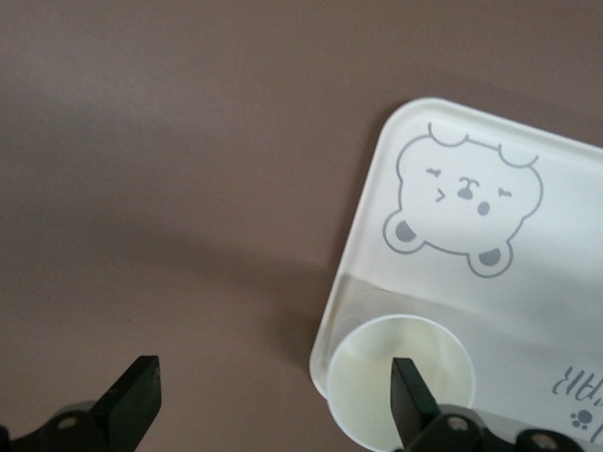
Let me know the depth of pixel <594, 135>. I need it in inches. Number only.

10.5

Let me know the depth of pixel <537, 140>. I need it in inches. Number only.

10.3

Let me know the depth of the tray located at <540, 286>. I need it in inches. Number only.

10.8

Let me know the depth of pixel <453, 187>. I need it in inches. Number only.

10.5

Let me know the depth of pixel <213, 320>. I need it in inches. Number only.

11.2

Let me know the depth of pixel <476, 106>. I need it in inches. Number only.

10.4

